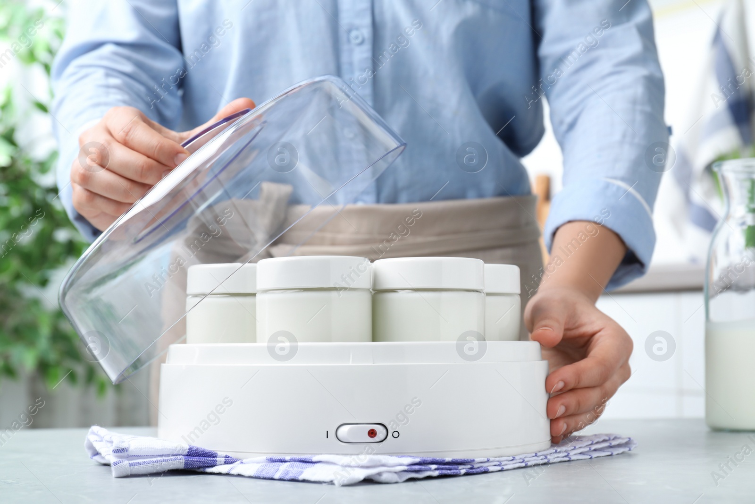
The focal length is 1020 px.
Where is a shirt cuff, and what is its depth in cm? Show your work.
Pixel: (610, 215)
Edge pixels: (559, 191), (652, 252)
Apparent span = √((652 − 559)² + (252 − 191)²) = 111 px
Real span ≈ 9.1 cm
Depth = focal length × real span ÷ apparent span = 1020 × 9.1 ÷ 111 = 83.6 cm
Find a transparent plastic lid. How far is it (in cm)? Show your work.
Pixel: (222, 215)
Edge pixels: (78, 329), (364, 103)
Apparent span = √((364 − 78)² + (329 − 103)²) = 365 px
Real span ≈ 23.1 cm
Depth = focal length × real span ÷ apparent span = 1020 × 23.1 ÷ 365 = 64.6 cm
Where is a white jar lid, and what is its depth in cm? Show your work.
Pixel: (314, 272)
Edge pixels: (256, 275), (368, 270)
Apparent span = √((368 − 256)² + (275 − 270)²) = 112 px
Real span ≈ 6.7 cm
Depth = focal length × real span ÷ apparent span = 1020 × 6.7 ÷ 112 = 61.0 cm
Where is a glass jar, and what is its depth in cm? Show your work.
Pixel: (314, 299)
Edge pixels: (256, 299), (372, 299)
Apparent span = 372 − 256 = 116 px
Real span ≈ 6.9 cm
Depth = focal length × real span ÷ apparent span = 1020 × 6.9 ÷ 116 = 60.7 cm
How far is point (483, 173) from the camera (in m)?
0.926
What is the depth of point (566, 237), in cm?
82.9
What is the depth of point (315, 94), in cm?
66.3
